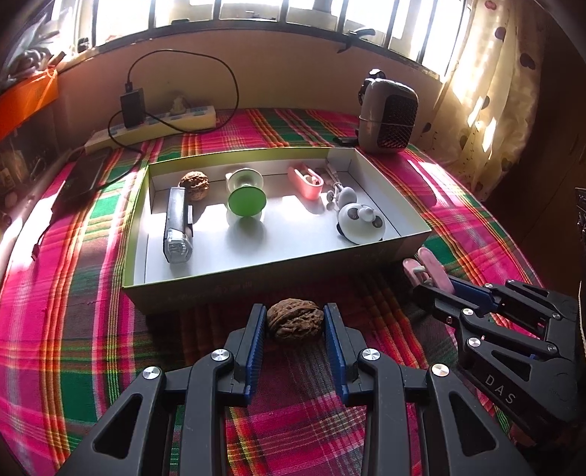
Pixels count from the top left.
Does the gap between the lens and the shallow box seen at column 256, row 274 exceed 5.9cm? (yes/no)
Yes
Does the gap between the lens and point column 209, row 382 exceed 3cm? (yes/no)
Yes
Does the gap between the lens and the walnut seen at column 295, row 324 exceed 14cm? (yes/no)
No
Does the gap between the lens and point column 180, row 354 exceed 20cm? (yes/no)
No
